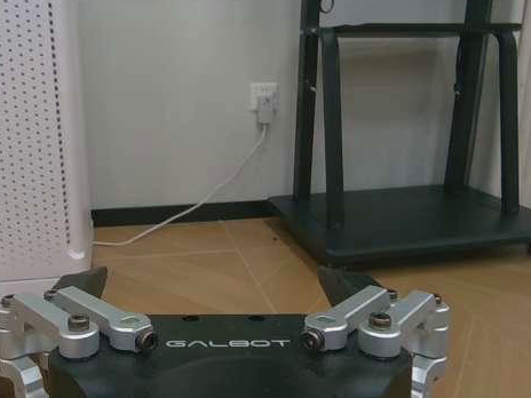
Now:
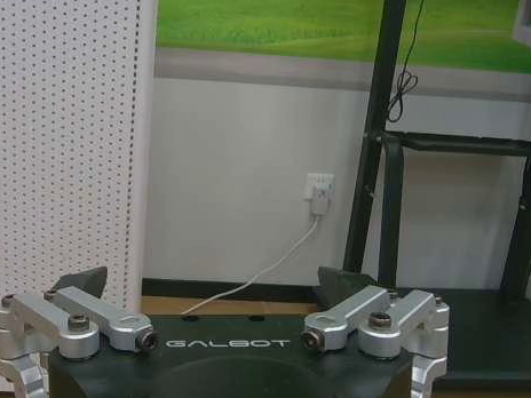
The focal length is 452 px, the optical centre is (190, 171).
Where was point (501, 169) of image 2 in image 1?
[436, 65]
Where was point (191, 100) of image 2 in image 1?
[124, 15]
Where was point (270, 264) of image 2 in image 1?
[223, 182]
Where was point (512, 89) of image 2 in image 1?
out of view
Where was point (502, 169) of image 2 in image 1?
[437, 65]
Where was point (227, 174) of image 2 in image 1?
[169, 91]
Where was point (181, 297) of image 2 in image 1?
[137, 225]
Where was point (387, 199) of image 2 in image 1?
[326, 87]
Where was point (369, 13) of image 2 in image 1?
out of view
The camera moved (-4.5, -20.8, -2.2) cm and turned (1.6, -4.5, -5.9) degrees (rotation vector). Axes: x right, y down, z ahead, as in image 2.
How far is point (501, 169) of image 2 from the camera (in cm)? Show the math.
Match in image 1: (436, 65)
Lens distortion: small
With the camera's turn undone = (436, 65) rotated by (-1.6, 4.5, 5.9) degrees = (492, 102)
Shift in y = 102 - 169 = -67 px
Pixels from centre = 102 - 171 = -69 px
Depth = (focal length * move down - pixels from centre * move ahead) / shift = (452 * (-20.8) - (-69) * (-2.2)) / (-67) = (-9401.6 - 151.8) / (-67) = -9553.4 / (-67) = 142.6 cm
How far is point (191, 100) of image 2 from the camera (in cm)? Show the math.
Match in image 1: (124, 15)
Lens distortion: small
With the camera's turn undone = (124, 15) rotated by (-1.6, 4.5, 5.9) degrees = (176, 26)
Shift in y = 26 - 100 = -74 px
Pixels from centre = 26 - 171 = -145 px
Depth = (focal length * move down - pixels from centre * move ahead) / shift = (452 * (-20.8) - (-145) * (-2.2)) / (-74) = (-9401.6 - 319) / (-74) = -9720.6 / (-74) = 131.4 cm
